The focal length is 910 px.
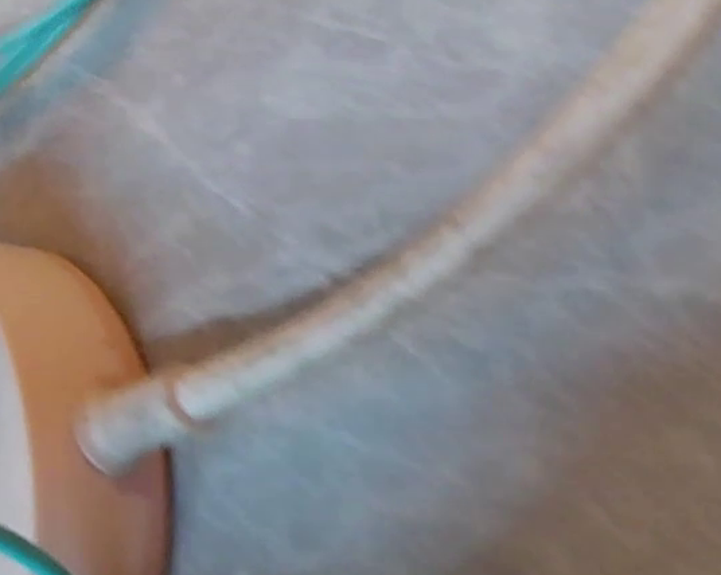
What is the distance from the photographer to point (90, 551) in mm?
128

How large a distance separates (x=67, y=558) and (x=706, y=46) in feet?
0.376

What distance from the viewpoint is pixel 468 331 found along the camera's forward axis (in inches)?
4.73

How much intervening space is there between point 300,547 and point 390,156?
5.9 cm

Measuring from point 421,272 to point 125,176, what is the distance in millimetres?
70

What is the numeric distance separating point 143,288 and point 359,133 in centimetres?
4.8

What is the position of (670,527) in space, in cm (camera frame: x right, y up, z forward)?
(3.8, -2.8, 10.1)

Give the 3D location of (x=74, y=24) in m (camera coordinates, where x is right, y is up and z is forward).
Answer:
(-0.058, 0.057, 0.177)

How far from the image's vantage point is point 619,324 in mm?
109

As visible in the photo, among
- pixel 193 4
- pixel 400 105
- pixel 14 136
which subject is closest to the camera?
pixel 400 105

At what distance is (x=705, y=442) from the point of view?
10.1cm

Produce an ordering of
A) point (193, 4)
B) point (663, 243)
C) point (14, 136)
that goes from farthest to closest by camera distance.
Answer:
point (14, 136) > point (193, 4) > point (663, 243)

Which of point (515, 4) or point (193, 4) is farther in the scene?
point (193, 4)

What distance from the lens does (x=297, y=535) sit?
130 mm

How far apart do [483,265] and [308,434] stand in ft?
0.119

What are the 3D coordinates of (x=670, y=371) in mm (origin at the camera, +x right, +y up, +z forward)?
(38, -9, 104)

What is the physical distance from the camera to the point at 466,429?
0.388 feet

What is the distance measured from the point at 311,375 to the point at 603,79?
6.0 cm

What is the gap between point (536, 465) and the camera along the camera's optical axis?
0.112m

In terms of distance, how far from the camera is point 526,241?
117 millimetres

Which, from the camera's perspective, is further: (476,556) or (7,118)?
(7,118)

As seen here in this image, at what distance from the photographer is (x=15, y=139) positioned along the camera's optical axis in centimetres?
18.4
